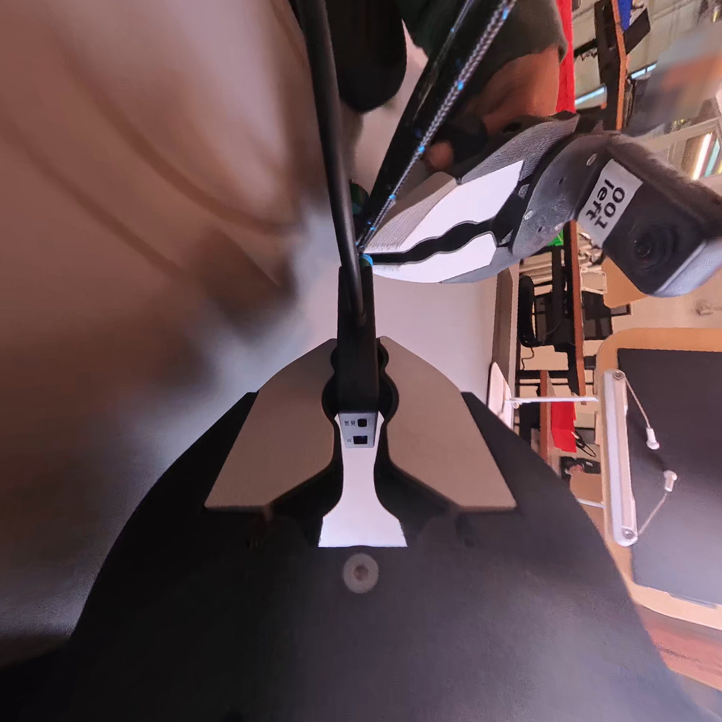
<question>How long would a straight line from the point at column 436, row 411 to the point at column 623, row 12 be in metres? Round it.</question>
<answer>4.21</answer>
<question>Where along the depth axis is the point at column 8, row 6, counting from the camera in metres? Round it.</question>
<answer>0.08</answer>
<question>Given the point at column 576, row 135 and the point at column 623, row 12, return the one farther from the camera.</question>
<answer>point at column 623, row 12</answer>
